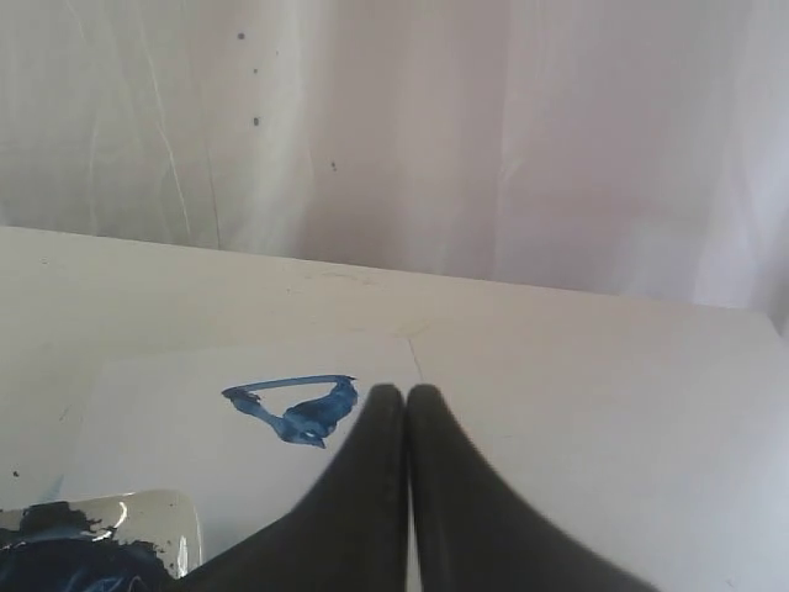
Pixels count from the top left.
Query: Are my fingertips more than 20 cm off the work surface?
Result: yes
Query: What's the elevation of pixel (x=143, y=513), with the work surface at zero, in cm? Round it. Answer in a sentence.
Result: It's 2 cm up.
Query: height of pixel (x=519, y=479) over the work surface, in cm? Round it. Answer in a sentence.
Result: It's 0 cm up.
